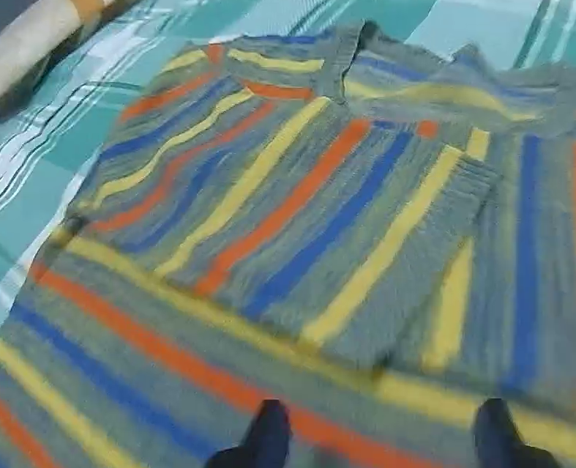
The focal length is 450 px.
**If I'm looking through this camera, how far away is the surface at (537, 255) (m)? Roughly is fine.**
Roughly 0.15 m.

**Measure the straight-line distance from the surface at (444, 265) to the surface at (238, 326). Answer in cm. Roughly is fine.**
Roughly 8 cm in a straight line.

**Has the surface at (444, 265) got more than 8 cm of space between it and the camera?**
yes

